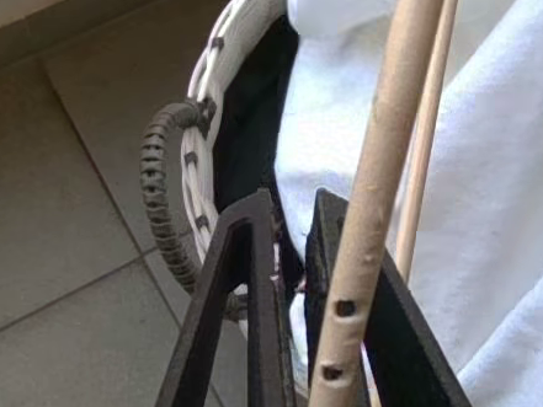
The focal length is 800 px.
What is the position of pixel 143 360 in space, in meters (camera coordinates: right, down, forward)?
(-0.130, 0.159, 0.797)

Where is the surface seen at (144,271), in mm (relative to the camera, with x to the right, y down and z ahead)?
(-131, 70, 815)

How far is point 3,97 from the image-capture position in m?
0.828

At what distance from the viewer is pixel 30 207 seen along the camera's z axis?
810 mm

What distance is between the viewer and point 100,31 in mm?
860

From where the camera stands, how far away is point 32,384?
2.545 ft

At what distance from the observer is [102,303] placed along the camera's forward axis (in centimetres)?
80.3

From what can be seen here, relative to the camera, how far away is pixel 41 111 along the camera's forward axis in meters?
0.831

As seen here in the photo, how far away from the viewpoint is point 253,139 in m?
0.560

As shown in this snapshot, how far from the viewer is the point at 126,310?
2.643 ft

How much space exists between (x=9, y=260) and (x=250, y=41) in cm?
39.5

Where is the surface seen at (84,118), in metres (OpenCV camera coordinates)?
(-0.197, -0.088, 0.837)

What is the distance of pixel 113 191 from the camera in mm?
829

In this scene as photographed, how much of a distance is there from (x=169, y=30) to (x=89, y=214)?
219 mm
